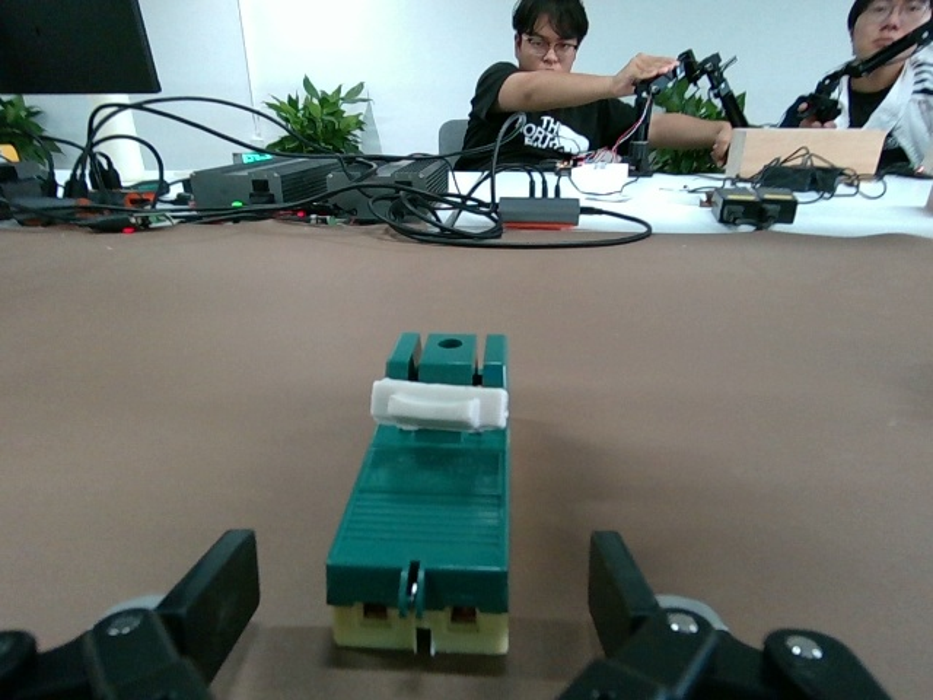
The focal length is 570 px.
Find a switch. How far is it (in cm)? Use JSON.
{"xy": [430, 489], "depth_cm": 15.5}
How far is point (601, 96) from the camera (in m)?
1.33
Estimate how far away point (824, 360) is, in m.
0.30
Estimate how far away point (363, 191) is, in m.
0.66
